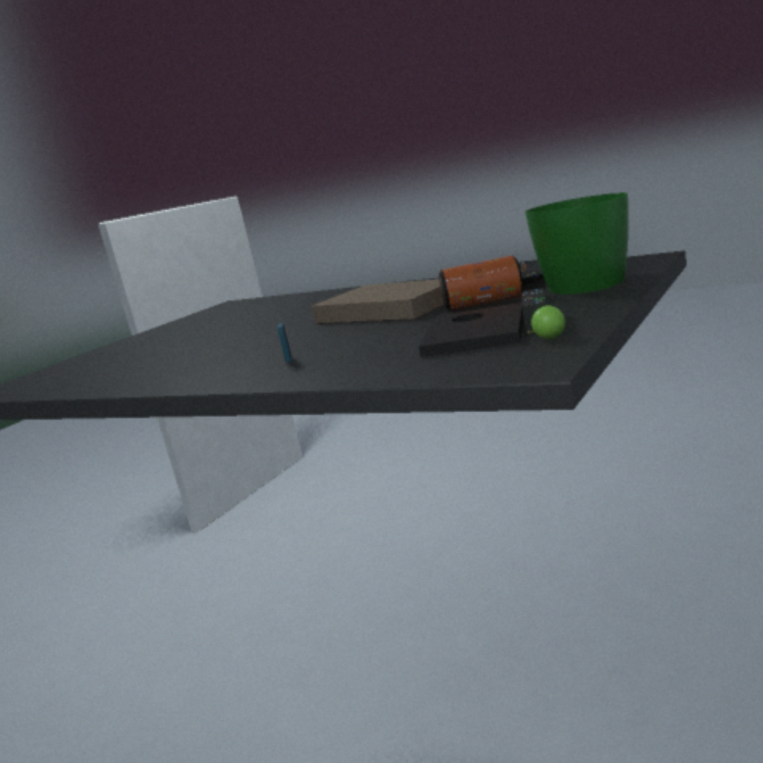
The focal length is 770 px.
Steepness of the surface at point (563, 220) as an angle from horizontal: 86°
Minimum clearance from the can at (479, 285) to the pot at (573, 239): 3cm
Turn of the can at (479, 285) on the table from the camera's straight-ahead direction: 90°
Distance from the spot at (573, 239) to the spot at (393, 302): 30cm
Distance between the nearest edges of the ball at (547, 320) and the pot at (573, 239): 22cm
